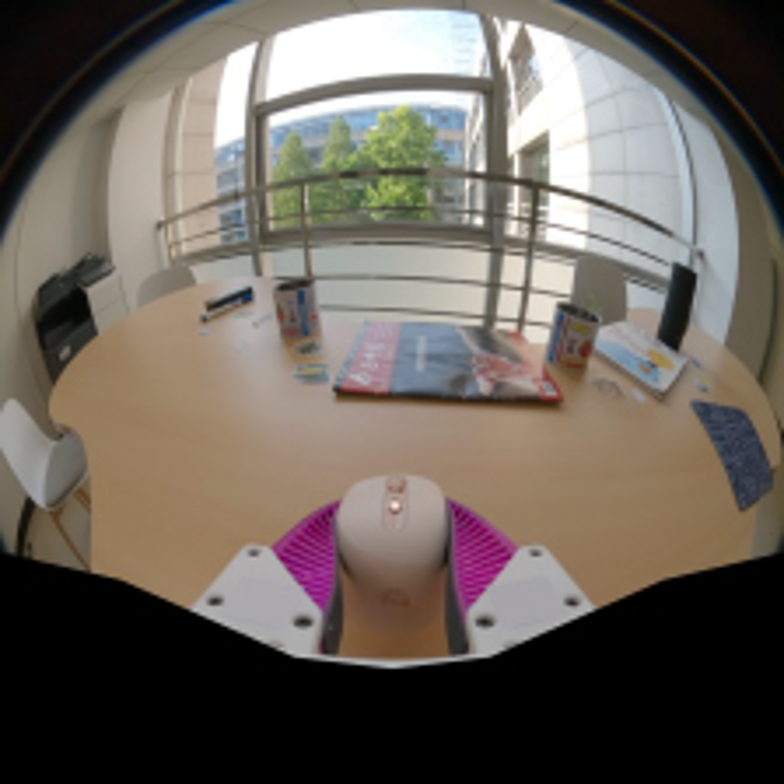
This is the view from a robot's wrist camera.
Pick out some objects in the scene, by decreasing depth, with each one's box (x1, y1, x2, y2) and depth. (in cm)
- white chair: [136, 266, 196, 308]; 117.2 cm
- white chair: [570, 259, 626, 322]; 111.4 cm
- magazine: [595, 322, 690, 399]; 45.8 cm
- printed mug: [273, 280, 322, 340]; 45.8 cm
- magazine: [332, 322, 564, 402]; 41.3 cm
- printed mug: [546, 301, 602, 371]; 36.5 cm

